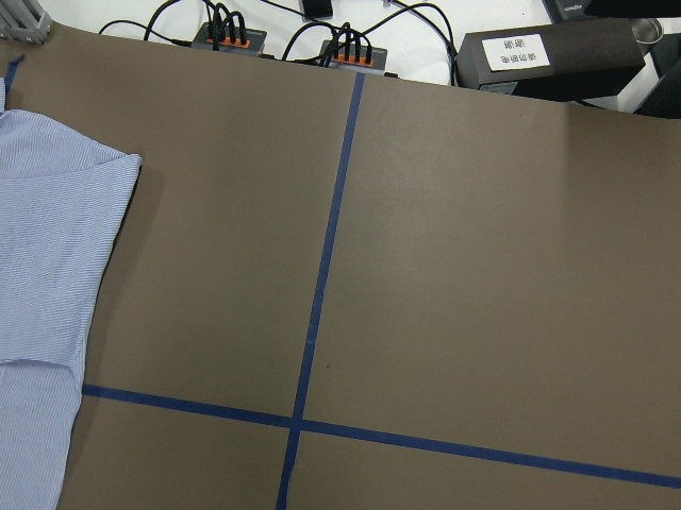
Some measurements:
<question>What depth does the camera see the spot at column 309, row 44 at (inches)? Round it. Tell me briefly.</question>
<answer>It's 28 in away.</answer>
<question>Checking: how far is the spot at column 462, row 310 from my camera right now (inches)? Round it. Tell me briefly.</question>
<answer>It's roughly 20 in from the lens.</answer>
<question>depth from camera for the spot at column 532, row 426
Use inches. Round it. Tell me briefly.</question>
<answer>Approximately 19 in.</answer>
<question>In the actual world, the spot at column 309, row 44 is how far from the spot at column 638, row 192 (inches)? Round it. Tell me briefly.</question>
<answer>Somewhere around 19 in.</answer>
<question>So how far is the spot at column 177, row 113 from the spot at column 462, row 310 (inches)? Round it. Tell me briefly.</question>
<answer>It's about 15 in.</answer>
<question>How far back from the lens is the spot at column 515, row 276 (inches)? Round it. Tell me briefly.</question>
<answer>Approximately 20 in.</answer>
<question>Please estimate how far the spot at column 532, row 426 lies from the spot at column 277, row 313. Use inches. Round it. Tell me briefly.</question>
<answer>Best guess: 11 in.</answer>
